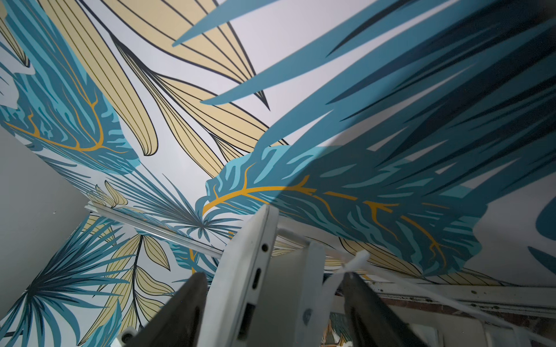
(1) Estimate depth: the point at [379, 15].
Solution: 4.0in
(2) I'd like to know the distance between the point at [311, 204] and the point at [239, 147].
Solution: 5.3in
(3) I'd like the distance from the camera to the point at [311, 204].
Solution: 11.5in
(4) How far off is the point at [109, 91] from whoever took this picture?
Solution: 8.9in
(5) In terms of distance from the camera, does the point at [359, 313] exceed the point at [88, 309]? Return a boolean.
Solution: false
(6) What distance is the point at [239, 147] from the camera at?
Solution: 9.3in
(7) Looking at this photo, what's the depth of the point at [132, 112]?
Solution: 9.8in
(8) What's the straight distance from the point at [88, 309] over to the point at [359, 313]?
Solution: 39.7in
